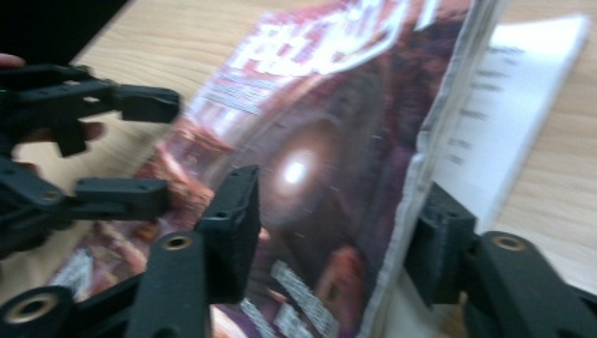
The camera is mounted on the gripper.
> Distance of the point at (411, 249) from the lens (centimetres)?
Estimated at 8.1 centimetres.
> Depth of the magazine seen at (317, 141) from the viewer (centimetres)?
13.2 centimetres from the camera.
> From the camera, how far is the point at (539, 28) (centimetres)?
That's 12.8 centimetres.
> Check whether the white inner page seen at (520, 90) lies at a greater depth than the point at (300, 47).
No
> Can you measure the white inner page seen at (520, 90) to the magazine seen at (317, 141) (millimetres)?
Straight line: 82 millimetres.
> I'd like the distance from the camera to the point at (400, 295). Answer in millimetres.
I'd say 88 millimetres.
